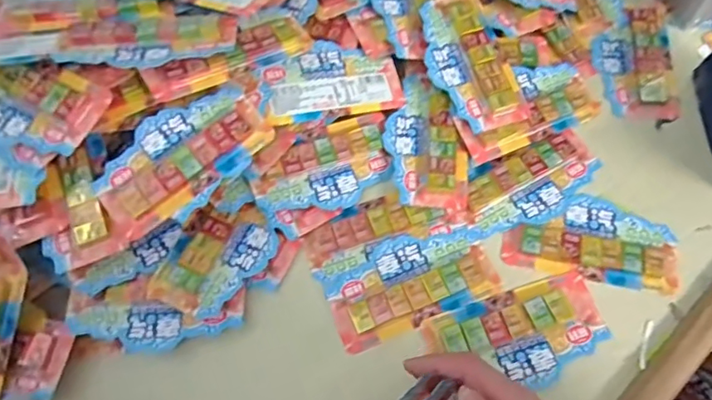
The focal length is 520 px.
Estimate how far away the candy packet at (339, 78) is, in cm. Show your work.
Edge pixels: (258, 88), (396, 69)
Physical span ≈ 13.5 cm
Span in pixels = sqrt((396 - 258)^2 + (88 - 69)^2) = 139 px
Distance from the camera = focal length * physical span / span in pixels = 520 * 13.5 / 139 = 50.5 cm
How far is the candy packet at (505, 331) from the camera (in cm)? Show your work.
Edge pixels: (426, 349), (592, 296)
Physical span ≈ 14.4 cm
Span in pixels = sqrt((592 - 426)^2 + (349 - 296)^2) = 174 px
Distance from the camera = focal length * physical span / span in pixels = 520 * 14.4 / 174 = 43.0 cm
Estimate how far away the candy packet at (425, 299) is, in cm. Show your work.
Edge pixels: (336, 330), (494, 267)
Physical span ≈ 14.9 cm
Span in pixels = sqrt((494 - 336)^2 + (330 - 267)^2) = 170 px
Distance from the camera = focal length * physical span / span in pixels = 520 * 14.9 / 170 = 45.6 cm
